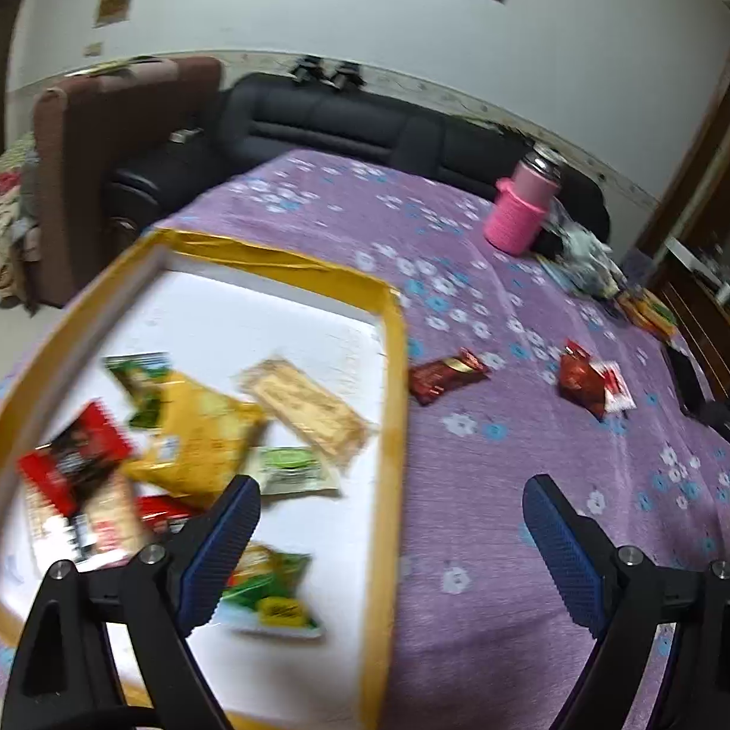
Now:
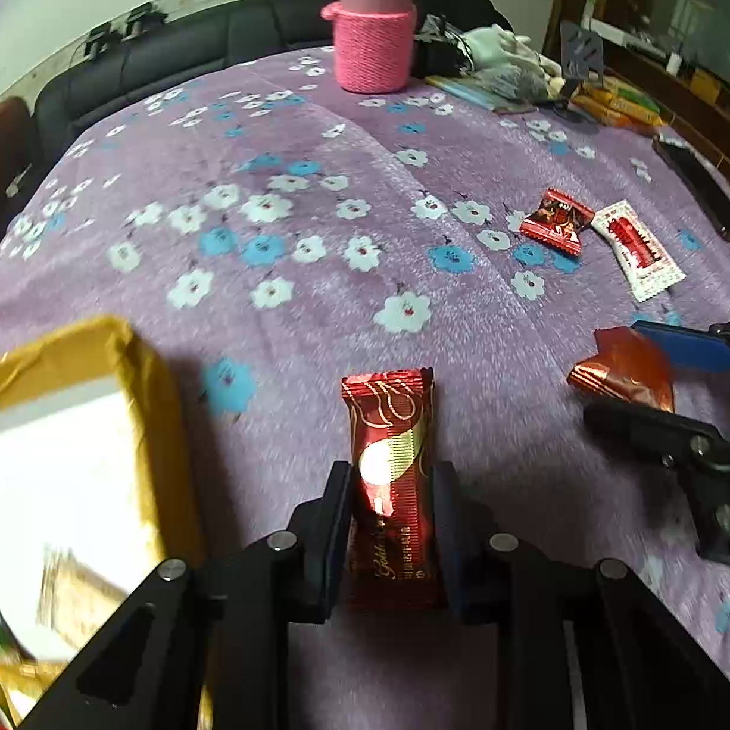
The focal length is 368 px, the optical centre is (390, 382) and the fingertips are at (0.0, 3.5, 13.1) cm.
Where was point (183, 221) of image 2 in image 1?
[403, 266]
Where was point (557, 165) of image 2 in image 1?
[587, 334]
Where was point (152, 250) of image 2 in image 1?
[383, 269]
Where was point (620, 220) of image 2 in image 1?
[609, 370]
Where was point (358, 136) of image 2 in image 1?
[491, 274]
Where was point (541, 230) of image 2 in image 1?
[565, 358]
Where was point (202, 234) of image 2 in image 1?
[411, 278]
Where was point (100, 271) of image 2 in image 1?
[348, 258]
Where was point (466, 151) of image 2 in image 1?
[542, 308]
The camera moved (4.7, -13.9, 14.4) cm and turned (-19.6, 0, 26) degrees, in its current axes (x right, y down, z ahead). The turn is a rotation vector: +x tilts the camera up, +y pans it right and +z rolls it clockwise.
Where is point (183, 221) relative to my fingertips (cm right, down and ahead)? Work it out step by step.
In image 1: (403, 266)
Lens distortion: too large to triangulate
Depth by eye ≈ 16.4 cm
Right of the camera ≈ -11.3 cm
Down from the camera ≈ -8.8 cm
From the fingertips = (right, down, depth) − fingertips = (-11.3, -8.8, 16.4) − (0.0, 3.5, 13.1) = (-11.3, -12.3, 3.3) cm
Between the fingers? no
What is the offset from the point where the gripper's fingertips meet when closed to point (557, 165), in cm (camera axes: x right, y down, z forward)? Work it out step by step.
In image 1: (587, 334)
Lens distortion: too large to triangulate
Depth by eye ≈ 21.7 cm
Right of the camera ≈ 12.4 cm
Down from the camera ≈ -16.1 cm
From the fingertips = (right, down, depth) − fingertips = (12.4, -16.1, 21.7) − (0.0, 3.5, 13.1) = (12.4, -19.6, 8.6) cm
Between the fingers? no
